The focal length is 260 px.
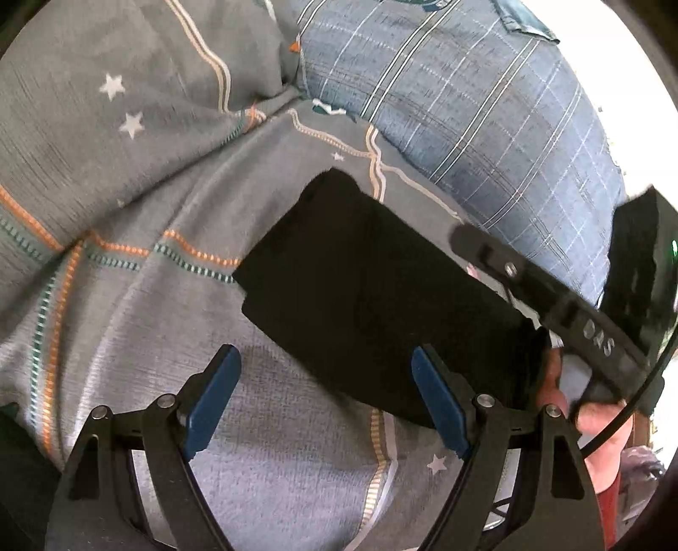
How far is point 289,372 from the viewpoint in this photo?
12.5cm

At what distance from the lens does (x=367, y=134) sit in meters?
0.321

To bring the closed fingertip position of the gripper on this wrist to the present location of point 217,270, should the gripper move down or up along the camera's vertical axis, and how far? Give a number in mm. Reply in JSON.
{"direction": "up", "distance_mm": 39}

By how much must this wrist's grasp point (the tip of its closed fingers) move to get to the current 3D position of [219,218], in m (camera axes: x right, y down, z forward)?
(-0.063, -0.071, 0.011)

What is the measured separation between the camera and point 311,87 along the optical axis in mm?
300

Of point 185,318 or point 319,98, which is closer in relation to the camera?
point 185,318

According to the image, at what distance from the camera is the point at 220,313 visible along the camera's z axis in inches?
4.91

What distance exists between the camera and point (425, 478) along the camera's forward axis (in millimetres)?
123

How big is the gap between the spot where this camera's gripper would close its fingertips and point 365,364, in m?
0.026

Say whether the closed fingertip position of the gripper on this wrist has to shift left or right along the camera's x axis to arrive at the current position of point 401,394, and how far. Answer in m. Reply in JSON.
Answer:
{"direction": "right", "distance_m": 0.043}

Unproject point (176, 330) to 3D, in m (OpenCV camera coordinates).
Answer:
(-0.075, 0.026, 0.112)

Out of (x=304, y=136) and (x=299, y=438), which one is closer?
(x=299, y=438)

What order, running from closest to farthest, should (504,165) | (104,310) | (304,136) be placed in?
(104,310), (304,136), (504,165)

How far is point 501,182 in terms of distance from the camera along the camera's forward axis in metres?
0.355

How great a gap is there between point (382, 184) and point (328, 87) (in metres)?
0.178

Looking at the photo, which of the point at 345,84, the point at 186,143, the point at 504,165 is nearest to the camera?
the point at 186,143

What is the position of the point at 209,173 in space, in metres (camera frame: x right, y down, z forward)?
(-0.080, -0.071, 0.154)

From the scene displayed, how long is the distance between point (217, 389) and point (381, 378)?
0.301 feet

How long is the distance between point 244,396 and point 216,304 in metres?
0.049

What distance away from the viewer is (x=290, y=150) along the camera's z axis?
22.2 centimetres

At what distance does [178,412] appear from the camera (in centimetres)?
6.2

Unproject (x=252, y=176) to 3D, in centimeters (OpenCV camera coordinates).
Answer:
(-5.5, -7.5, 17.5)

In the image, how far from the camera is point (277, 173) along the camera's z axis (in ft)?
0.640

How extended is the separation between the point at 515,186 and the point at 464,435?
0.466 metres

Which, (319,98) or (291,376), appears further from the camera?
(319,98)

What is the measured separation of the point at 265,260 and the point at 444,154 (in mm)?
349

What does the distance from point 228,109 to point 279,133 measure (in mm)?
58
